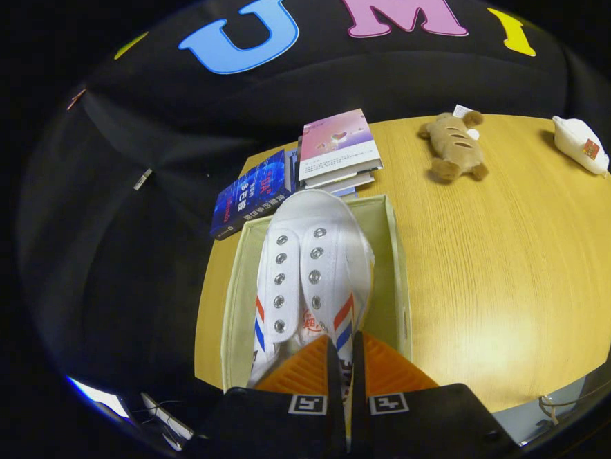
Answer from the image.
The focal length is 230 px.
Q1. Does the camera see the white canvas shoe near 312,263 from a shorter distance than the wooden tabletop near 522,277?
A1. yes

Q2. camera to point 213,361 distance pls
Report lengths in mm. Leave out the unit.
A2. 412

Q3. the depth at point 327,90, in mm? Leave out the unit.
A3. 543

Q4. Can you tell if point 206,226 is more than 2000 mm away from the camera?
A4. no

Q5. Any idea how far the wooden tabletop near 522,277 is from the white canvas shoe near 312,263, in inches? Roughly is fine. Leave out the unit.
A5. 13

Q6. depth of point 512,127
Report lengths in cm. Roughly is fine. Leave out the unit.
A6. 37

